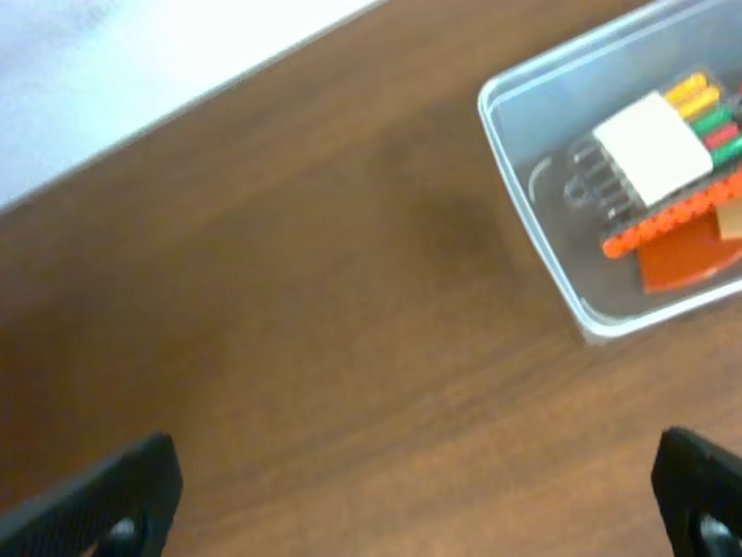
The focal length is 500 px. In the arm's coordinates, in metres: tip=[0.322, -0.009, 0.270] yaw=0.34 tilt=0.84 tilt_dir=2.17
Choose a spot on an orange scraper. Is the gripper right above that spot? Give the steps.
Orange scraper: pixel (705, 246)
Spot straight below the gripper: (526, 463)
Error right in the picture: about 0.134 m
Error up in the picture: about 0.145 m
Picture right, in the arm's axes = (cos(yaw), sin(yaw)) = (cos(0.34), sin(0.34)) = (0.943, 0.333)
Picture up, in the arm's axes = (-sin(yaw), cos(yaw)) = (-0.333, 0.943)
Move = error right * picture right + error up * picture up = 0.134 * (0.943, 0.333) + 0.145 * (-0.333, 0.943) = (0.078, 0.181) m
New position = tip + move = (0.322, -0.009) + (0.078, 0.181) = (0.400, 0.172) m
Length of the move = sqrt(0.078^2 + 0.181^2) = 0.197 m
Lined up (within 0.02 m)? 0.197 >= 0.02, so no
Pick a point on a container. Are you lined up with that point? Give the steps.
Container: pixel (544, 102)
Spot straight below the gripper: (526, 463)
Error right in the picture: about 0.033 m
Error up in the picture: about 0.242 m
Picture right, in the arm's axes = (cos(yaw), sin(yaw)) = (cos(0.34), sin(0.34)) = (0.943, 0.333)
Picture up, in the arm's axes = (-sin(yaw), cos(yaw)) = (-0.333, 0.943)
Move = error right * picture right + error up * picture up = 0.033 * (0.943, 0.333) + 0.242 * (-0.333, 0.943) = (-0.049, 0.239) m
New position = tip + move = (0.322, -0.009) + (-0.049, 0.239) = (0.273, 0.230) m
Length of the move = sqrt((-0.049)^2 + 0.239^2) = 0.244 m
Lined up (within 0.02 m)? 0.244 >= 0.02, so no
